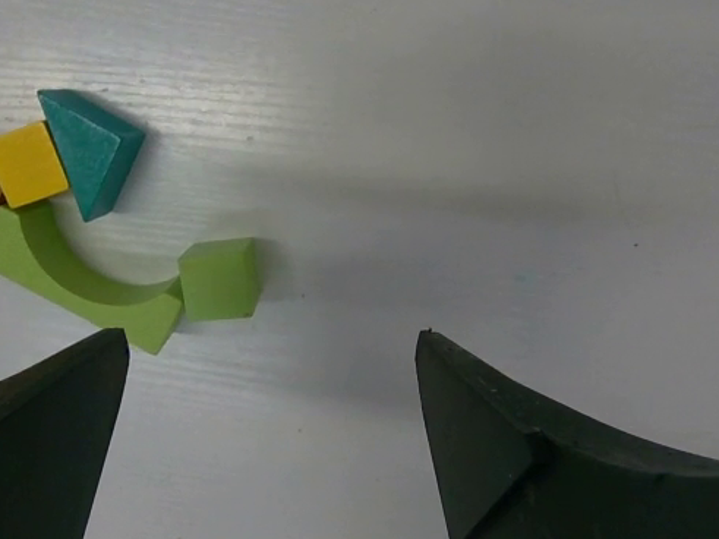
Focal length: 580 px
From the viewpoint of someone looking out from the camera, is the small green cube @ column 221, row 283 on their right or left?
Left.

If you average the pixel positions of the small green cube @ column 221, row 283 and the teal triangle @ column 97, row 144, is the result to the left or right of the teal triangle @ column 97, row 144?
Right.

To tow the green arch @ column 25, row 249 toward the nearer side edge of the picture, do you pull it left?
Yes.

Swinging the camera left or right: which one points it more away from the teal triangle @ column 97, row 144?
Right.

